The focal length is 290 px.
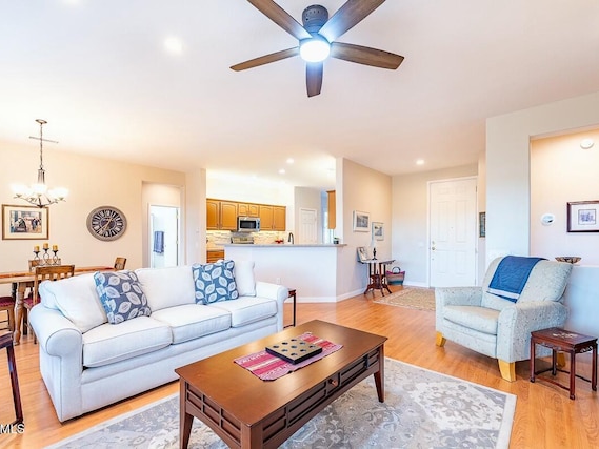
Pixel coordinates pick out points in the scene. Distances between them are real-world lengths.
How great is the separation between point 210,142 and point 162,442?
152 inches

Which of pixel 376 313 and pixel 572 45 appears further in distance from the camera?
pixel 376 313

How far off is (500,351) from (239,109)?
3488 mm

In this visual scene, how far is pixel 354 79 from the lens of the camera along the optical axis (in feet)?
8.90

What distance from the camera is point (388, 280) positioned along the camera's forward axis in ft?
22.5

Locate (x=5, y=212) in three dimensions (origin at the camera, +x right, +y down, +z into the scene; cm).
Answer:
(-459, -18, 433)

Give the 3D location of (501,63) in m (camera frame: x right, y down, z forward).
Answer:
(1.67, -1.34, 2.52)

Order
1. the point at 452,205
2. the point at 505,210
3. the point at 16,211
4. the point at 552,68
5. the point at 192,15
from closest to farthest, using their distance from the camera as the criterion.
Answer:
the point at 192,15
the point at 552,68
the point at 505,210
the point at 16,211
the point at 452,205

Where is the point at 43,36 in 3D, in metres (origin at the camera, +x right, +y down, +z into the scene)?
(-1.85, -1.36, 2.01)

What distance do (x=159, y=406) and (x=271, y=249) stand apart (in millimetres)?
3480

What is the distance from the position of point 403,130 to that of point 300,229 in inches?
213

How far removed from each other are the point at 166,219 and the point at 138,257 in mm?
1568

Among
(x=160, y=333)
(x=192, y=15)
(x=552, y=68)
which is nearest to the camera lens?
(x=192, y=15)

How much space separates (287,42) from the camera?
219cm

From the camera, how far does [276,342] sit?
207 centimetres

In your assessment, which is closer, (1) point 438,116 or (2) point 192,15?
(2) point 192,15

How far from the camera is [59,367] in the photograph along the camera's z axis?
1.83 metres

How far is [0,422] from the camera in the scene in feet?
5.98

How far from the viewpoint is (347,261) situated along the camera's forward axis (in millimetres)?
5731

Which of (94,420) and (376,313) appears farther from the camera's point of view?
(376,313)

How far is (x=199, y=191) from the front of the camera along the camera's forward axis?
629cm

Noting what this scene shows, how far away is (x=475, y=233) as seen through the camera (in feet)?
20.1

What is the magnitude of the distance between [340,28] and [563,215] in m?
4.10
